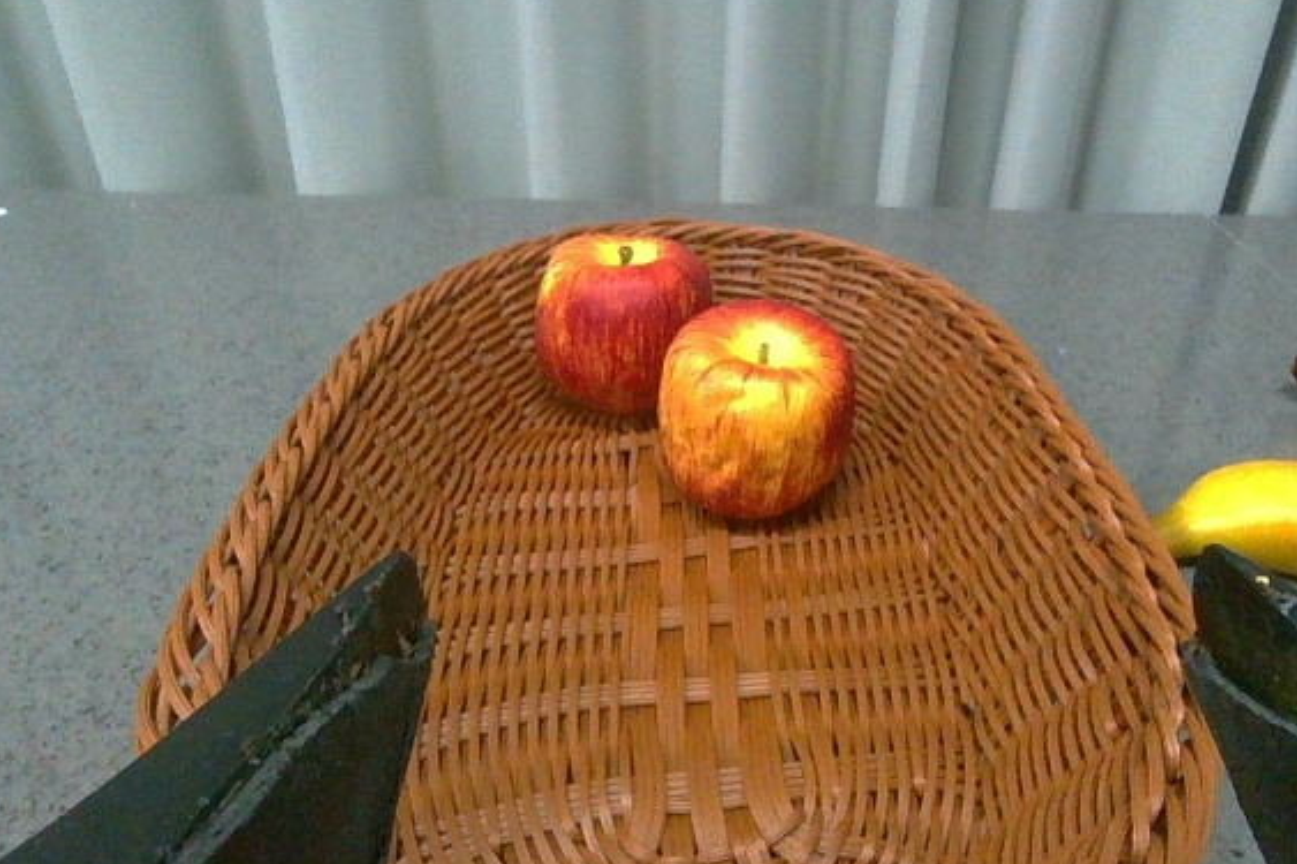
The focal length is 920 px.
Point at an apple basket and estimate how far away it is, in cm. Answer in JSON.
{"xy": [901, 690], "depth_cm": 26.0}
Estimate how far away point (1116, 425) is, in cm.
40.7
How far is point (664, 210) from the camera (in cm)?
65.6
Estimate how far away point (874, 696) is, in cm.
25.9
